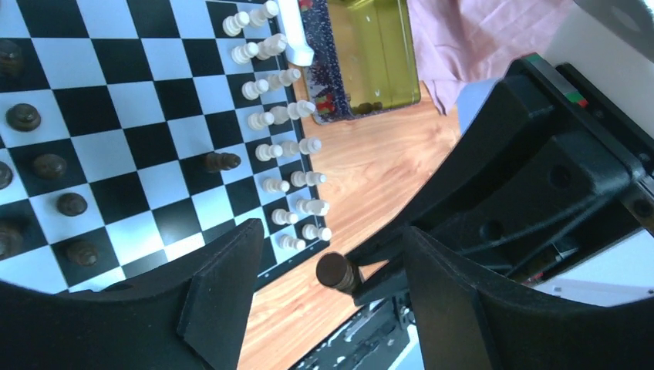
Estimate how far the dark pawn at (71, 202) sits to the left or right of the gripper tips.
Left 16.7 cm
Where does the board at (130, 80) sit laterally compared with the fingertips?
Left 15.2 cm
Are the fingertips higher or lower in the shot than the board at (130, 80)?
Lower
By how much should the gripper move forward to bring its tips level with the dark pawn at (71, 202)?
Approx. 4.3 cm
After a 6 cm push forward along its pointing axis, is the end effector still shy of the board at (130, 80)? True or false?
True
